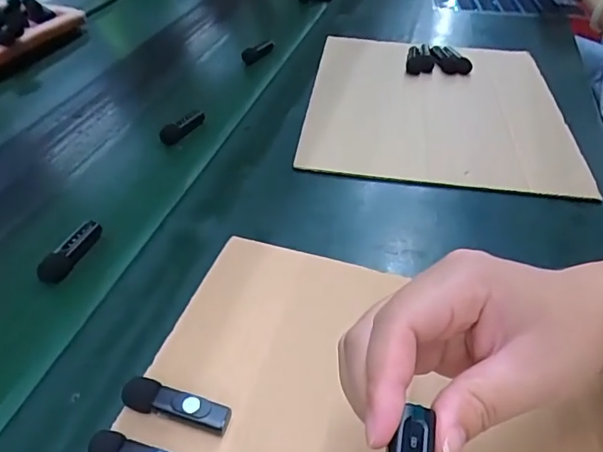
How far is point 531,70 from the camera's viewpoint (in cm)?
70.2

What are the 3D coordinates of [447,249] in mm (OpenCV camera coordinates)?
(124, 20, 433)

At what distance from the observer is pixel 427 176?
29.35 inches

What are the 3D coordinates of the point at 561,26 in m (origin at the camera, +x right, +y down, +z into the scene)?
(0.450, -0.346, 0.871)

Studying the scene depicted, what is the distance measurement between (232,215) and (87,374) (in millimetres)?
182

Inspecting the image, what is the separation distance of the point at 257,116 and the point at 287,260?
25.7 cm

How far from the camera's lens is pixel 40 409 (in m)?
0.311

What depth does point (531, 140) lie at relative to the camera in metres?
0.738

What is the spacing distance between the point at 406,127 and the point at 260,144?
0.242 metres

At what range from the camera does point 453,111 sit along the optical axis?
0.695 m

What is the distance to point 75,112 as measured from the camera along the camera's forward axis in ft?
2.041

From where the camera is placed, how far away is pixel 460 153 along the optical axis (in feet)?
2.399

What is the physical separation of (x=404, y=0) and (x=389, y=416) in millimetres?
925

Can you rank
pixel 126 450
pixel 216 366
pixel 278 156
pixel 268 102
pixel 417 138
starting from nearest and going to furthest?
pixel 126 450 → pixel 216 366 → pixel 278 156 → pixel 268 102 → pixel 417 138

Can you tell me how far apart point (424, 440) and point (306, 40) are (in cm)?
68.9

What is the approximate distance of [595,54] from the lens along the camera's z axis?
0.935 m

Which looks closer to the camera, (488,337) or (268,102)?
(488,337)

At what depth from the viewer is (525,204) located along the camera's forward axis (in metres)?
0.475

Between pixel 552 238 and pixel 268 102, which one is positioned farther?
pixel 268 102

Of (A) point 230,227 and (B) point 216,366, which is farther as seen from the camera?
(A) point 230,227

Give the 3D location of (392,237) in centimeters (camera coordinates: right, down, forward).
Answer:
(7.9, 0.9, 44.0)

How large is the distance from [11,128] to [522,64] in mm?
714

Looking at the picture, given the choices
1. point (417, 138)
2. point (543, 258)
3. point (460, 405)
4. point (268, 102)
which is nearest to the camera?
point (460, 405)
